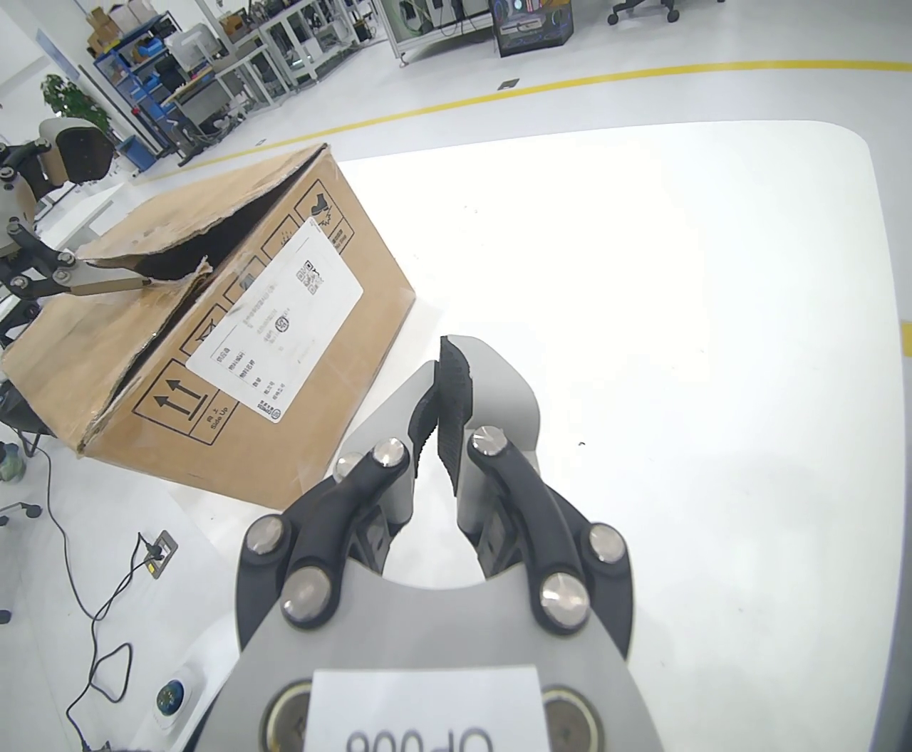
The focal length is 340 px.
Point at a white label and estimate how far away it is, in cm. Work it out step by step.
Position in the image: (261, 353)
Endpoints: (229, 395), (340, 257)
Span in pixels = √((340 - 229)² + (395 - 257)²) = 177 px
Real span ≈ 12.5 cm
Depth = focal length · real span / span in pixels = 340 · 12.5 / 177 = 24.0 cm
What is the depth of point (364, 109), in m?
2.644
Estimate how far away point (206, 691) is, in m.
0.469
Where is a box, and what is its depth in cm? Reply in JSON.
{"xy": [109, 369], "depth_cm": 17.5}
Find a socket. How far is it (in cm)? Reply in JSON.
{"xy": [166, 541], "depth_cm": 108.2}
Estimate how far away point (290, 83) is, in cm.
382.7
